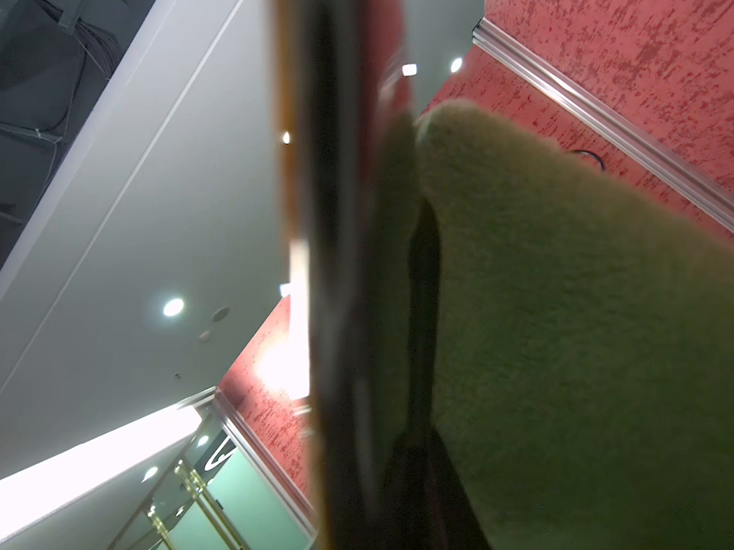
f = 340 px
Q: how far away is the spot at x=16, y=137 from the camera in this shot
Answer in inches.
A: The depth is 58.3 in.
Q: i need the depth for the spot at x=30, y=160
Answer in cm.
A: The camera is 156.4 cm from the spot at x=30, y=160.
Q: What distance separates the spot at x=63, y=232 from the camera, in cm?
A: Maybe 157.5 cm.
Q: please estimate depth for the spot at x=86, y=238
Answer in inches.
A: The camera is 65.6 in from the spot at x=86, y=238.
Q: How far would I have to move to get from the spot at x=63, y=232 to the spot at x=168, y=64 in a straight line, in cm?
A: Somewhere around 83.2 cm.
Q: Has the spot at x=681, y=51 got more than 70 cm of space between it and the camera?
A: No.
